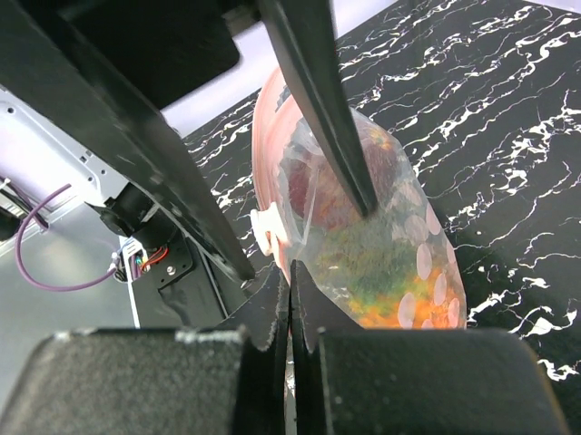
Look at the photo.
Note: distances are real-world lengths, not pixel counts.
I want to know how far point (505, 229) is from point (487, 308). 10.3 centimeters
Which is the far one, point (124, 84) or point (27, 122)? point (27, 122)
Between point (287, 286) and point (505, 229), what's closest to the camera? point (287, 286)
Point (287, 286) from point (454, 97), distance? 57.0 centimeters
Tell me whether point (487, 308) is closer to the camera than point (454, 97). yes
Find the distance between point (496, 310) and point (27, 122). 53.4 centimeters
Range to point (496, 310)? 37.2 centimeters
